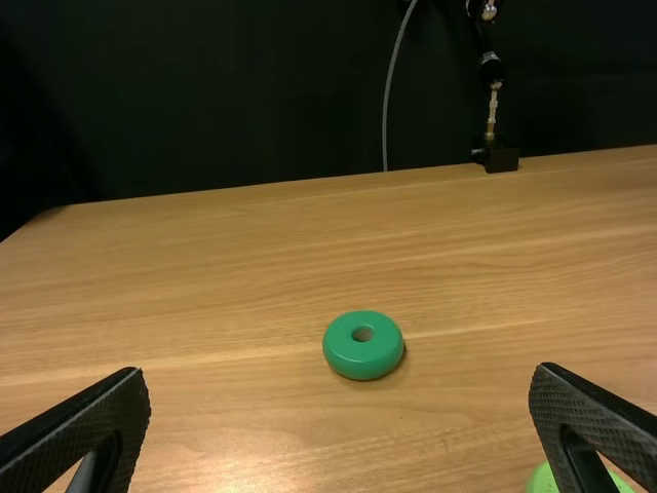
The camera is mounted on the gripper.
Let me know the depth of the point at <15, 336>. approx. 34.6 centimeters
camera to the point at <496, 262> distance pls approx. 38.4 centimeters
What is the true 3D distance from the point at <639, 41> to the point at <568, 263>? approx. 51.9 centimeters
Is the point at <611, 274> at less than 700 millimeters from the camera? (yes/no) yes
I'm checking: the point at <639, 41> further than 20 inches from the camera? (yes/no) yes
